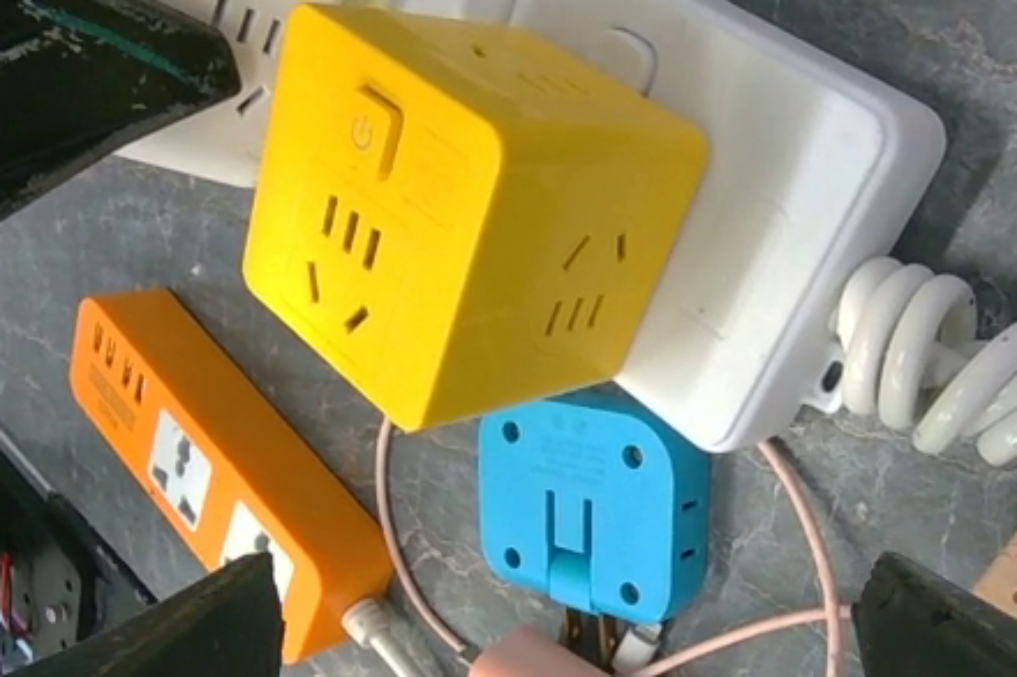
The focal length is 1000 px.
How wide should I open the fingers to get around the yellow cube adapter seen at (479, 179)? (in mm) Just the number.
80

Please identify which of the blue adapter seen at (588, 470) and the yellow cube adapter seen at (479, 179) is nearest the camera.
yellow cube adapter

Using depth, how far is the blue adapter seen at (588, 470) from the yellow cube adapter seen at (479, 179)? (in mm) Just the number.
108

